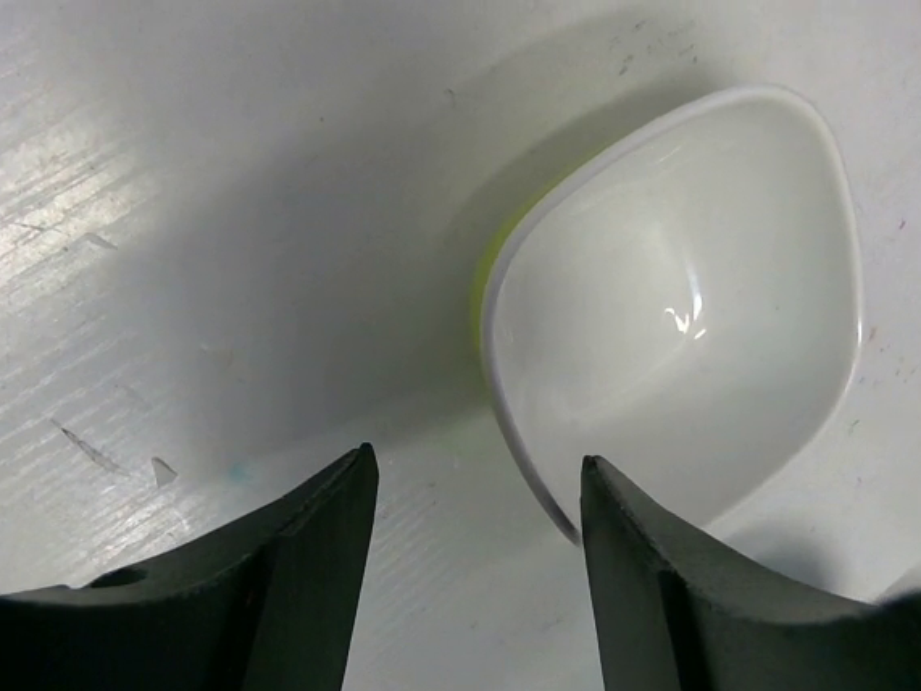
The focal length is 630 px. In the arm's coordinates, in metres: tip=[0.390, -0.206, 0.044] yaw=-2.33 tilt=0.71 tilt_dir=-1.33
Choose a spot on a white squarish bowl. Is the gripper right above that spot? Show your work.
White squarish bowl: pixel (684, 307)
Where the gripper would land: (435, 425)
Gap right in the picture ≈ 0.080 m
Gap up in the picture ≈ 0.029 m
Picture right, in the arm's axes = (cos(yaw), sin(yaw)) = (cos(-2.33), sin(-2.33)) = (-0.688, -0.725)
Picture up, in the arm's axes = (-sin(yaw), cos(yaw)) = (0.725, -0.688)
Move = gap right * picture right + gap up * picture up = 0.080 * (-0.688, -0.725) + 0.029 * (0.725, -0.688) = (-0.034, -0.078) m
Target = tip + move = (0.390, -0.206) + (-0.034, -0.078) = (0.356, -0.284) m
Length of the move = sqrt((-0.034)^2 + (-0.078)^2) = 0.085 m
Lined up (within 0.02 m)? 0.085 >= 0.02, so no
